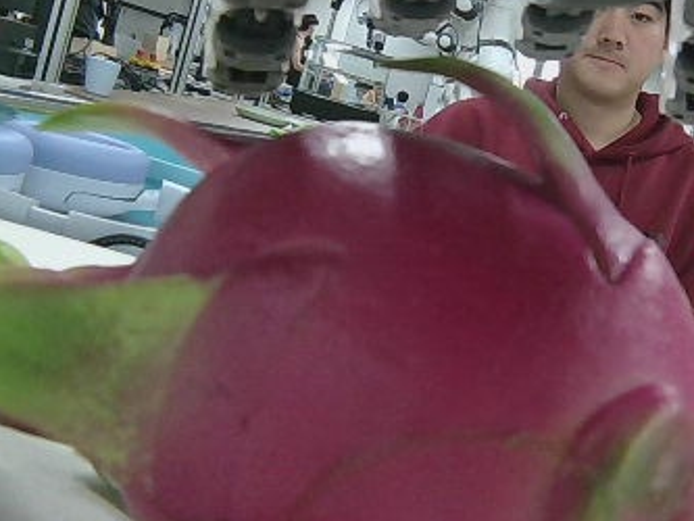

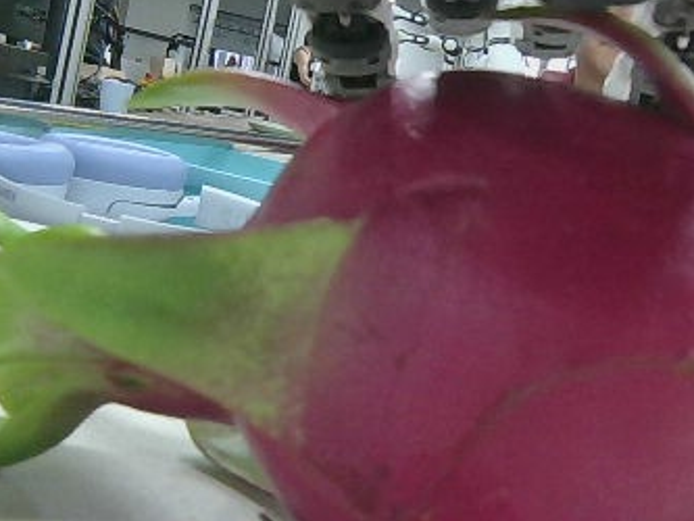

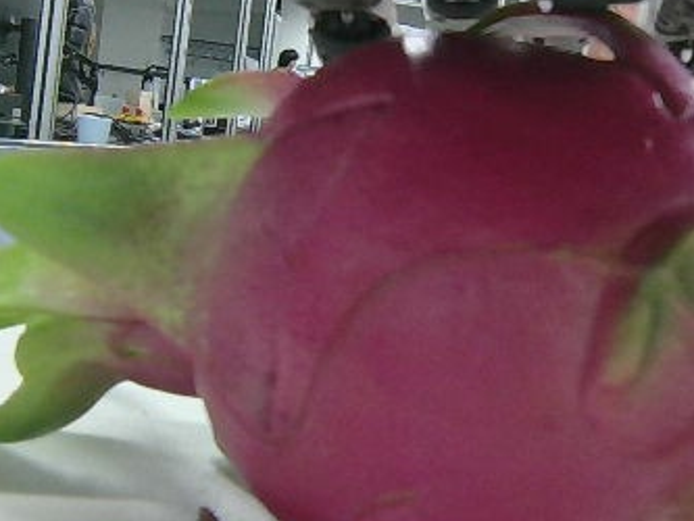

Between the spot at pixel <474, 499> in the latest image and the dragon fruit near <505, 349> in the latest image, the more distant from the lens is the spot at pixel <474, 499> in the latest image.
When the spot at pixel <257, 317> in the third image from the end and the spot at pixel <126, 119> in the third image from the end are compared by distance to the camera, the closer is the spot at pixel <257, 317> in the third image from the end.
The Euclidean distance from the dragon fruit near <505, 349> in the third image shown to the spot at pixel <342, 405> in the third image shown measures 1.0 inches.
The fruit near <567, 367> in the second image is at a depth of 5.1 inches.
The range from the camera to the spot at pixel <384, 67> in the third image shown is 4.9 inches.
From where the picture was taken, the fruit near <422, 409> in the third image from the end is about 5.5 inches away.
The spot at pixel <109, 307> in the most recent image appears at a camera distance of 6.7 inches.
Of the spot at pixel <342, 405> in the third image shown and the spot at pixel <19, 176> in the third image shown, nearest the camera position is the spot at pixel <342, 405> in the third image shown.
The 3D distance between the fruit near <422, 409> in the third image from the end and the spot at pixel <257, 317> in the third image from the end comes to 1.1 inches.
